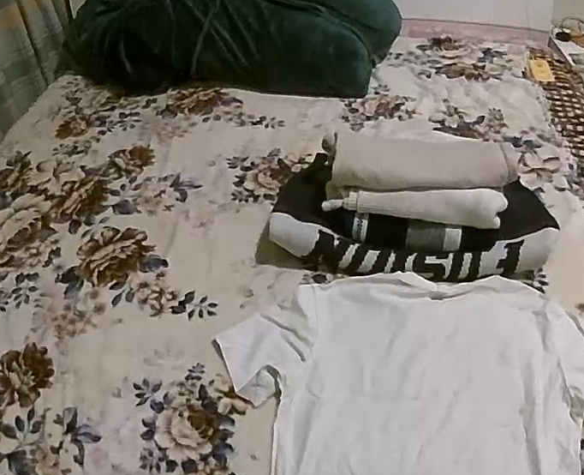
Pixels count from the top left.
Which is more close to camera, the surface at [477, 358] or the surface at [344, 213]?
the surface at [477, 358]
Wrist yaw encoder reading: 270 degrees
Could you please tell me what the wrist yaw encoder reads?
270 degrees
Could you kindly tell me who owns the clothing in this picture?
I'm afraid I can't tell who owns it from the photo.
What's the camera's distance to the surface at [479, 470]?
0.634 meters
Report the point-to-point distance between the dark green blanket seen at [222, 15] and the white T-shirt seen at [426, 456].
1.239 meters
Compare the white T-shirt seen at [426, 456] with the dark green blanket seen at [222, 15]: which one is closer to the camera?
the white T-shirt
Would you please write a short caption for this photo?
Laundry laid out on a floral bedspread
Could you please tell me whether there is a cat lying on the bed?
No, there is no cat on the bed.
